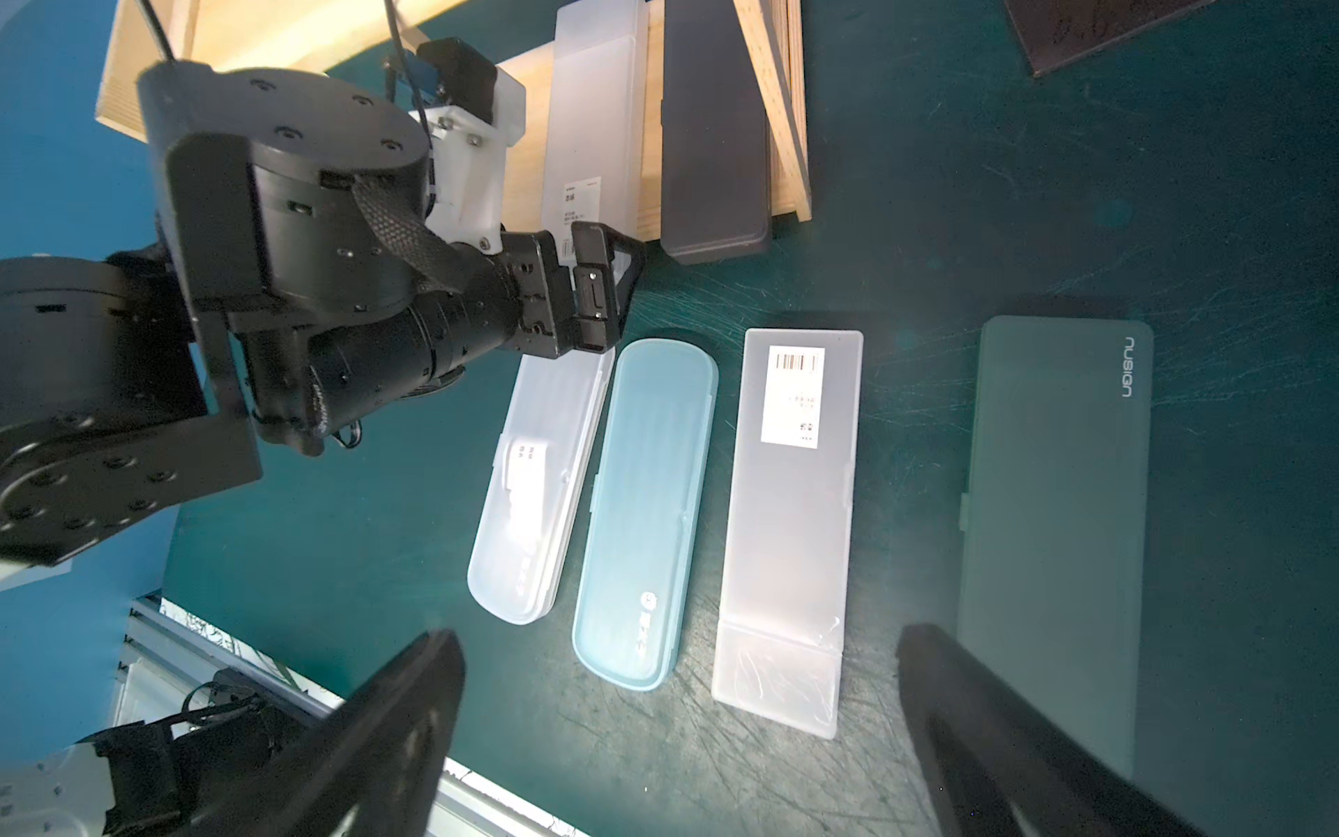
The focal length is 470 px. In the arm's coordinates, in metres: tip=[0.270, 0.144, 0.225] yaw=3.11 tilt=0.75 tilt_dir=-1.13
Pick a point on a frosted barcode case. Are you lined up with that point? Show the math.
Frosted barcode case: pixel (788, 527)
Spot straight below the gripper: (801, 554)
Error right in the picture ≈ -0.006 m
Error up in the picture ≈ 0.013 m
Picture right, in the arm's axes = (cos(yaw), sin(yaw)) = (cos(3.11), sin(3.11)) = (-1.000, 0.032)
Picture up, in the arm's axes = (-sin(yaw), cos(yaw)) = (-0.032, -1.000)
Move = error right × picture right + error up × picture up = -0.006 × (-1.000, 0.032) + 0.013 × (-0.032, -1.000) = (0.006, -0.013) m
New position = tip + move = (0.270, 0.144) + (0.006, -0.013) = (0.276, 0.131) m
Distance to move = √(0.006² + (-0.013)²) = 0.014 m
Lined up (within 0.02 m)? 0.014 < 0.02, so yes
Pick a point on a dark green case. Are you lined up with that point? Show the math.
Dark green case: pixel (1057, 486)
Spot straight below the gripper: (801, 554)
Error right in the picture ≈ 0.125 m
Error up in the picture ≈ 0.035 m
Picture right, in the arm's axes = (cos(yaw), sin(yaw)) = (cos(3.11), sin(3.11)) = (-1.000, 0.032)
Picture up, in the arm's axes = (-sin(yaw), cos(yaw)) = (-0.032, -1.000)
Move = error right × picture right + error up × picture up = 0.125 × (-1.000, 0.032) + 0.035 × (-0.032, -1.000) = (-0.126, -0.031) m
New position = tip + move = (0.270, 0.144) + (-0.126, -0.031) = (0.144, 0.113) m
Distance to move = √((-0.126)² + (-0.031)²) = 0.130 m
Lined up (within 0.02 m)? 0.130 ≥ 0.02, so no
